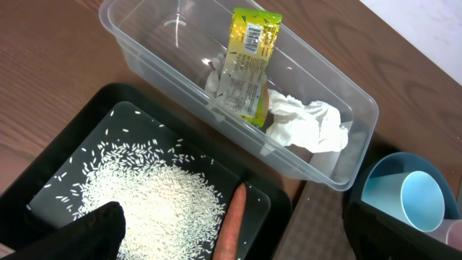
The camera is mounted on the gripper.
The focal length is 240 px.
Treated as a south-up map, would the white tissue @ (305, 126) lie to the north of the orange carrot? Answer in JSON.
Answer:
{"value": "no"}
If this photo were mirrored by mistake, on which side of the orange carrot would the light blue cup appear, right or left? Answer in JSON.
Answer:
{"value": "left"}
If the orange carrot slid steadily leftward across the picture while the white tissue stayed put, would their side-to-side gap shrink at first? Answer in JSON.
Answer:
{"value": "no"}
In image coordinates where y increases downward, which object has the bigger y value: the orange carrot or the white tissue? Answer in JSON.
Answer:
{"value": "the orange carrot"}
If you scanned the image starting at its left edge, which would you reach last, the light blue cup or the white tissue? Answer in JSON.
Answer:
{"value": "the light blue cup"}
